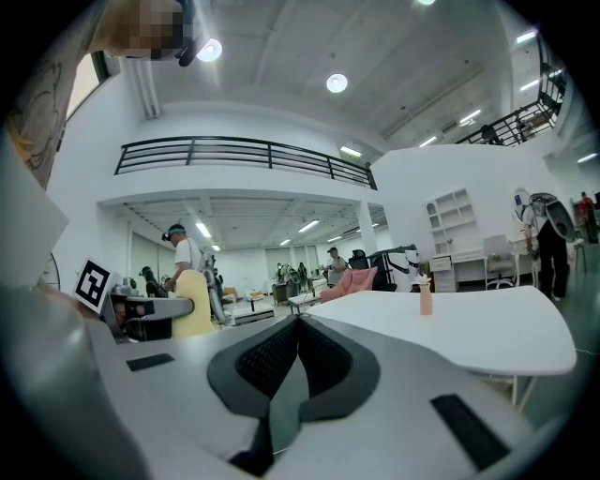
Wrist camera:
[INFO] the spot at <293, 286> depth from viewpoint: 4.7m
[INFO] camera-to-spot at <372, 269> distance: 1.8m
[INFO] viewer distance to the spot at <407, 155>: 2.6m
